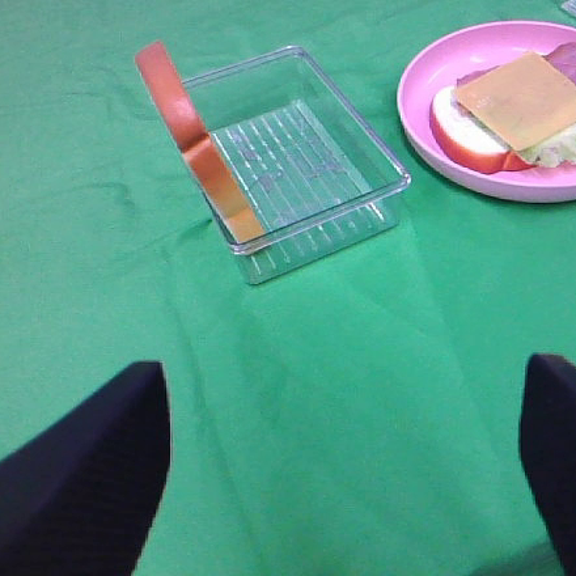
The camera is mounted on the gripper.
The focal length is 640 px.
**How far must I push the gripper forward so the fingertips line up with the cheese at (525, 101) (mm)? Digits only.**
409

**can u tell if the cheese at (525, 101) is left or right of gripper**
right

